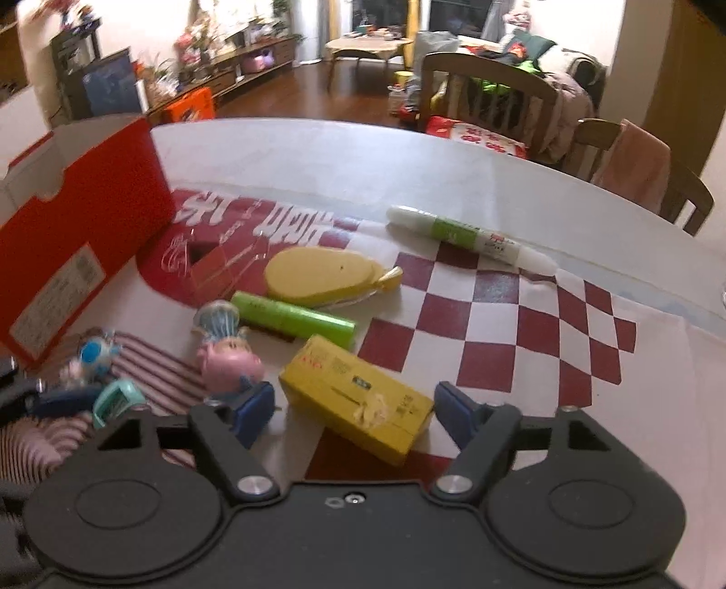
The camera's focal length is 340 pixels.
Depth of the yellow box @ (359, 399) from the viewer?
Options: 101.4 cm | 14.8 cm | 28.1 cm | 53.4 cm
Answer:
14.8 cm
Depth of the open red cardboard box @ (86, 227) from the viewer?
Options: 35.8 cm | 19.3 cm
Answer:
19.3 cm
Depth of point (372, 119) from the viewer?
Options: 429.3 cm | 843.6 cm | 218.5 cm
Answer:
218.5 cm
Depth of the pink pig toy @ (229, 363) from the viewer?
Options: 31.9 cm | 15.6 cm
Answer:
15.6 cm
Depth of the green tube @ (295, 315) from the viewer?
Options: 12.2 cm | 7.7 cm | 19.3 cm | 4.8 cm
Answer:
19.3 cm
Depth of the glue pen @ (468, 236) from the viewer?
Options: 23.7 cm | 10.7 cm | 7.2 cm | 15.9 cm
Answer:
23.7 cm
